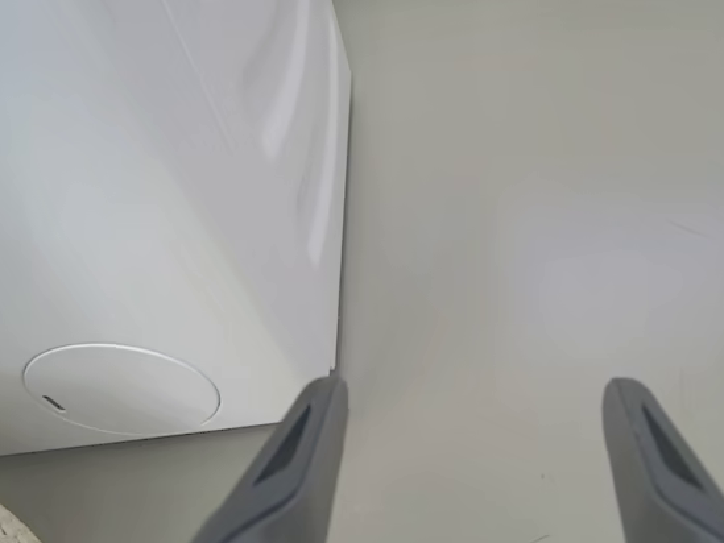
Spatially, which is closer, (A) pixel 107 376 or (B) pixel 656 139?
(A) pixel 107 376

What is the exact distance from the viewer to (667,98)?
0.571 meters

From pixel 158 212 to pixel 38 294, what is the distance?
0.088m

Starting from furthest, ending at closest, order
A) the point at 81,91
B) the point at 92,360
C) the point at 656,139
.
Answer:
the point at 656,139 → the point at 92,360 → the point at 81,91

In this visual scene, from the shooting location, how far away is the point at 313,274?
0.424 meters

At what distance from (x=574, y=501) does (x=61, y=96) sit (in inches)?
12.55

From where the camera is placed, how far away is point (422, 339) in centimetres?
46.3

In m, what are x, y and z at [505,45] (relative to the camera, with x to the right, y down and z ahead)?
(0.151, -0.238, 0.678)

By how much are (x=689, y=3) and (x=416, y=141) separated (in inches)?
13.54

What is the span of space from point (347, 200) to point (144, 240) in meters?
0.295

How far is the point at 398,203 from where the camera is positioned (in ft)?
1.831

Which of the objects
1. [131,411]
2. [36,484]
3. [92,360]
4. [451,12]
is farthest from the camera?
[451,12]

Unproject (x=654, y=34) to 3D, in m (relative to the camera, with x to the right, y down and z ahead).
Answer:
(0.298, -0.243, 0.638)

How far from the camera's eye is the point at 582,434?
1.261ft

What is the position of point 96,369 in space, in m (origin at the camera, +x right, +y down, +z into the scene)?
(-0.144, 0.054, 0.378)

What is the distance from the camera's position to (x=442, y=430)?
41.2 centimetres

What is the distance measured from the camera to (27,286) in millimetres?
322

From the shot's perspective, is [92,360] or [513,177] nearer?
[92,360]

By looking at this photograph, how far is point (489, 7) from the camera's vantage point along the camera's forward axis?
0.732 m

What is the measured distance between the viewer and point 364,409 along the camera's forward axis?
436mm

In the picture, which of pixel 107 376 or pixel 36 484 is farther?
pixel 36 484

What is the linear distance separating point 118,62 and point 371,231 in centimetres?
32.6

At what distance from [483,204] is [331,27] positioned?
20.9 cm
